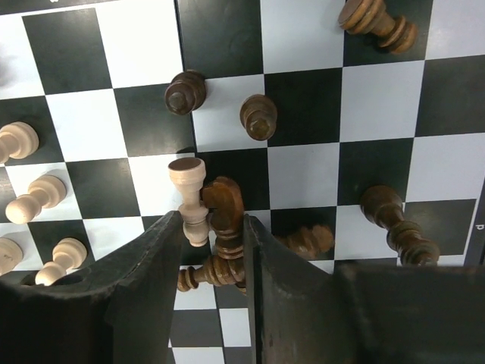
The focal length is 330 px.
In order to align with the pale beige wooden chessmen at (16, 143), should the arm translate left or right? left
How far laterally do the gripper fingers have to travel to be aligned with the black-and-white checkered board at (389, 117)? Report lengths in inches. 3.0 inches to the right
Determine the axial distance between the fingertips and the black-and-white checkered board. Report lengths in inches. 1.0 inches
